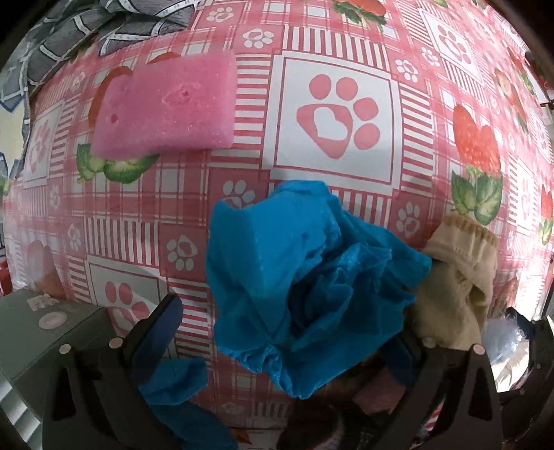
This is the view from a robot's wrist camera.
the pink strawberry-and-paw tablecloth seen at [332, 114] camera distance: 91 millimeters.
camera range to the pink sponge seen at [166, 107]: 70 millimeters.
the surface at [257, 144] or the surface at [183, 358] in front: The surface at [257, 144].
the surface at [390, 285] distance to camera: 79 millimeters.
distance from the surface at [257, 144] to the pink strawberry-and-paw tablecloth seen at [332, 114]: 41 millimeters.
depth of the surface at [423, 101]: 87 millimeters.
